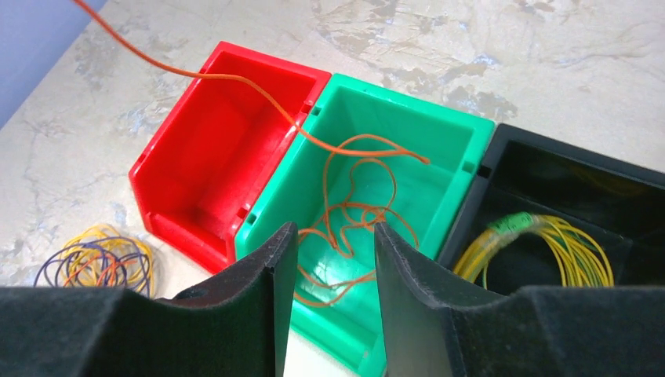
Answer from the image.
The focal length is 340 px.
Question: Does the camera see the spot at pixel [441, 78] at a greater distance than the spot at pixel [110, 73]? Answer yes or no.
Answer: No.

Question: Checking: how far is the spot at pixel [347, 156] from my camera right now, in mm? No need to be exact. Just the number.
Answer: 307

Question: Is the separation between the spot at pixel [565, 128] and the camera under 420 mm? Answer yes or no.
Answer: Yes.

